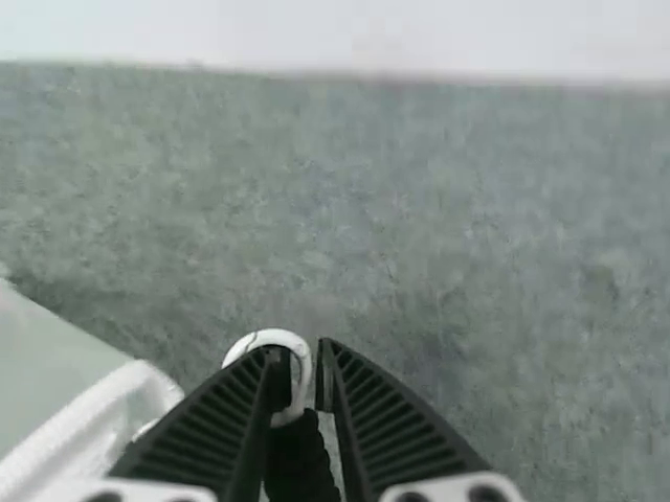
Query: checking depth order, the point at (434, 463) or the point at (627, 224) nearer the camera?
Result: The point at (434, 463)
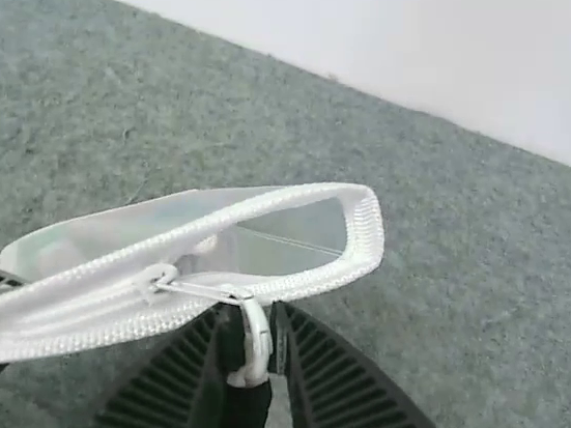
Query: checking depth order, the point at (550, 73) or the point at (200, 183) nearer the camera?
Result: The point at (200, 183)
